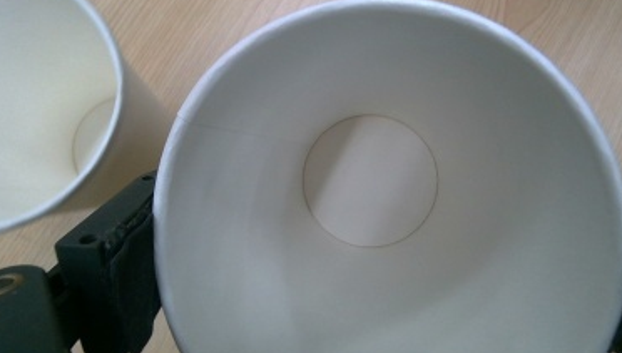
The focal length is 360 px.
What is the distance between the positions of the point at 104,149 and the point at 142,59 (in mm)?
113

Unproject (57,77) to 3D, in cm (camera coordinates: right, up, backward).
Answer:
(-10.4, 4.0, -14.9)

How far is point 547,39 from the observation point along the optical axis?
0.646 feet

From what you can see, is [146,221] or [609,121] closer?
[146,221]

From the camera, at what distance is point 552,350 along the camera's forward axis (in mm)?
74

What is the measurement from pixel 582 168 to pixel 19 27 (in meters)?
0.162

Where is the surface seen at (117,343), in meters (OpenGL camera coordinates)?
(-0.035, -0.031, -0.066)

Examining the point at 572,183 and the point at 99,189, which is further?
the point at 99,189

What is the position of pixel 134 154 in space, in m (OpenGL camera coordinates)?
(-0.058, 0.007, -0.119)

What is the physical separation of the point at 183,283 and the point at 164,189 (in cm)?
2.1

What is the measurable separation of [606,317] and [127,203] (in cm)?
9.6

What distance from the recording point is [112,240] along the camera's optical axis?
0.209 ft

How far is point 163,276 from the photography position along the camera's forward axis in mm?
74

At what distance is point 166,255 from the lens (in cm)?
7.5

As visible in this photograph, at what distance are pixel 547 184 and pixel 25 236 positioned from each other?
0.718ft

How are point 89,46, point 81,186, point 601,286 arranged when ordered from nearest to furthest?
point 601,286, point 81,186, point 89,46

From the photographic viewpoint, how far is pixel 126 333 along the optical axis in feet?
0.218

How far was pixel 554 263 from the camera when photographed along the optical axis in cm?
8.0

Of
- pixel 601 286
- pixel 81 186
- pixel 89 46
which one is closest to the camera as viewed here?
pixel 601 286

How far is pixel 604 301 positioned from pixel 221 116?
8.6 centimetres

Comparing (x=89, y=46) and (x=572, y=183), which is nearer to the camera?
(x=572, y=183)

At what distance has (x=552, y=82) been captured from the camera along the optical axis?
0.219 feet

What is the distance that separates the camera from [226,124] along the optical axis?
0.279 feet
